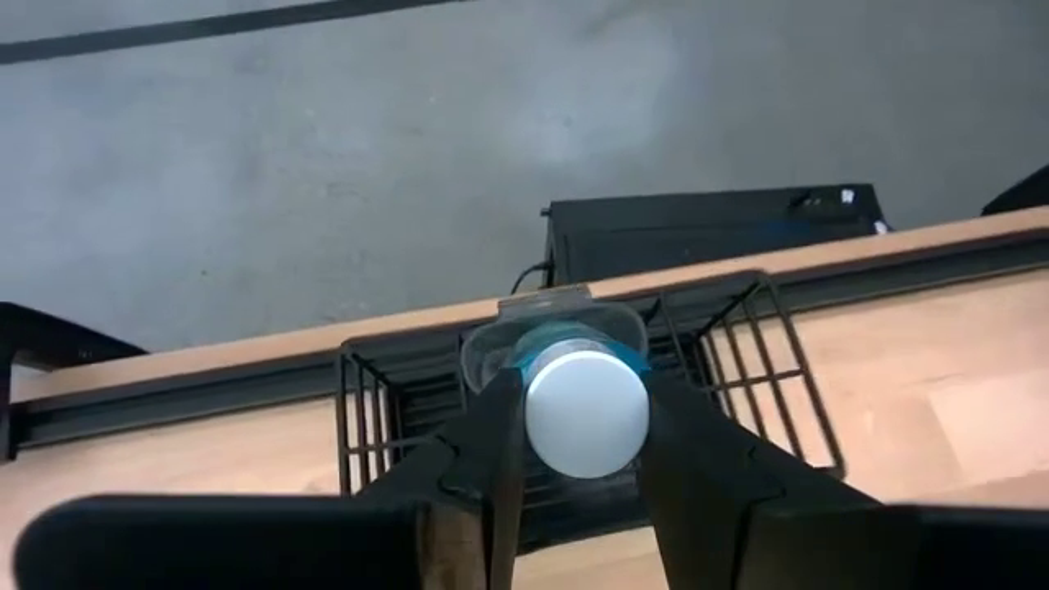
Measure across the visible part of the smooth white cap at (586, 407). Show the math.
True span ≈ 2.2 cm
Opposite edges: (586, 351), (586, 477)
Apparent span = 477 - 351 = 126 px
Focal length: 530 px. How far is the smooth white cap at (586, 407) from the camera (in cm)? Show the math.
Depth = focal length * true span / apparent span = 530 * 2.2 / 126 = 9.3 cm
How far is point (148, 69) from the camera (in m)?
1.40
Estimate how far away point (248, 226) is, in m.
1.24
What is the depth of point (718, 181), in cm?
130.9
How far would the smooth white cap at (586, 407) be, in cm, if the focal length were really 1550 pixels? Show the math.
Depth = focal length * true span / apparent span = 1550 * 2.2 / 126 = 27.1 cm
